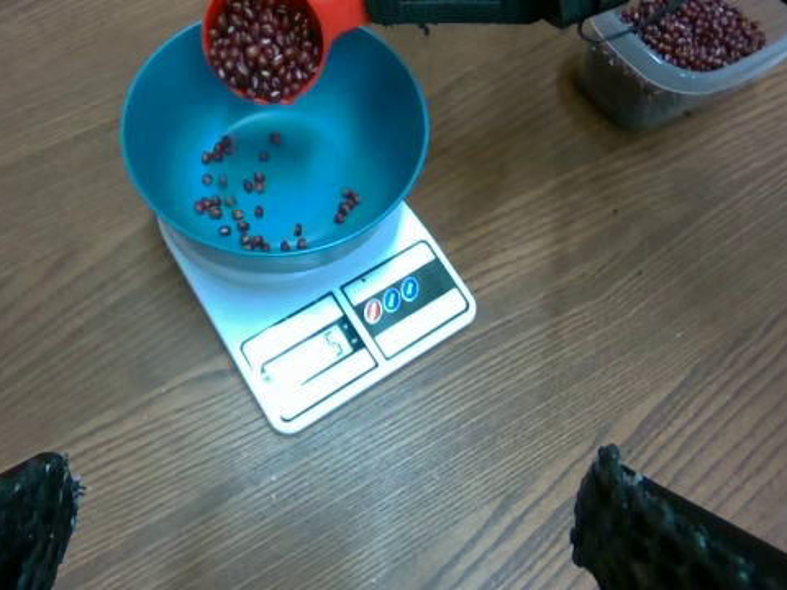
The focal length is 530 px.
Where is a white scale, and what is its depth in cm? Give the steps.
Location: (327, 326)
Edge pixels: (219, 332), (416, 218)
Size in the image = √((416 - 219)² + (332 - 218)²) = 228 px
Real size ≈ 15.0 cm
Distance from the camera = focal length · real size / size in the image = 530 · 15.0 / 228 = 34.9 cm
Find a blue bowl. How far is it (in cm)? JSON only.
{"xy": [353, 128], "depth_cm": 36.1}
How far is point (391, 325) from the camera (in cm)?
34.0
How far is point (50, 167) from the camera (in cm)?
39.4
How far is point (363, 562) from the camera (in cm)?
30.4
